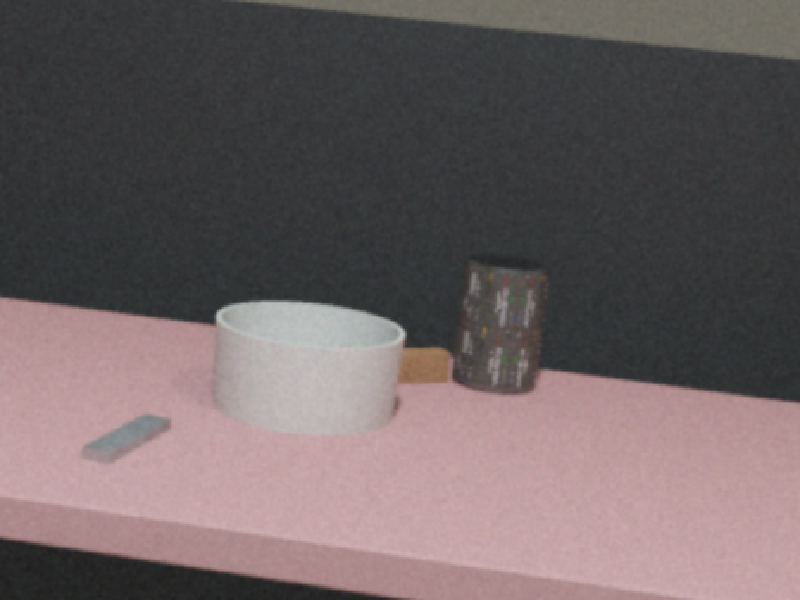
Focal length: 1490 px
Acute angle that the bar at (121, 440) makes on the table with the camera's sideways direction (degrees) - 73 deg
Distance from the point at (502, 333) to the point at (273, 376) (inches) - 9.9 inches
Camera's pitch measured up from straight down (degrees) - 78 deg
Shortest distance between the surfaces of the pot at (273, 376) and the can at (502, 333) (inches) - 4.0 inches
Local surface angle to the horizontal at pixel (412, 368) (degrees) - 90 deg
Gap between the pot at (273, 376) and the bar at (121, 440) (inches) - 2.4 inches
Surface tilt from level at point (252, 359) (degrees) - 88 deg
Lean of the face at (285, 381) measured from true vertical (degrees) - 2 deg
